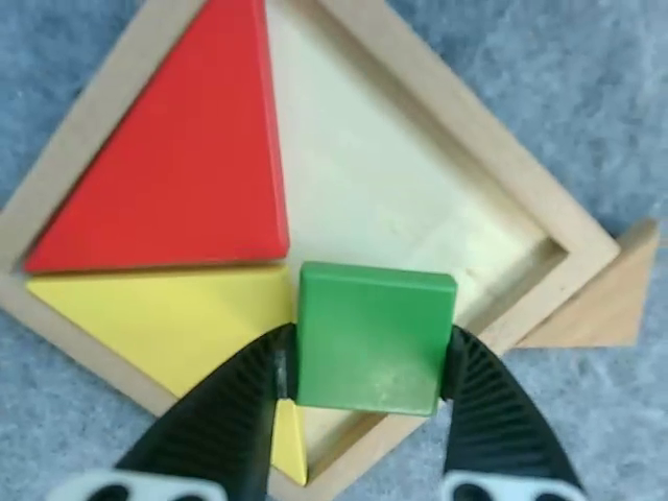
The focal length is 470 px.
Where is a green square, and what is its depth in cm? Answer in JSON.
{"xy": [374, 326], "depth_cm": 10.8}
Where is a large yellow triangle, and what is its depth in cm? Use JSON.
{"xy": [180, 323], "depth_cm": 12.4}
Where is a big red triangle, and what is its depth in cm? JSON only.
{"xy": [182, 188], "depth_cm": 11.2}
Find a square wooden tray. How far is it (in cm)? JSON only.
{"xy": [404, 174], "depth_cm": 11.9}
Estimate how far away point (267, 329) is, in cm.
12.4
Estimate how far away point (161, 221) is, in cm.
11.5
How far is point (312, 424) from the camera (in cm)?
14.0
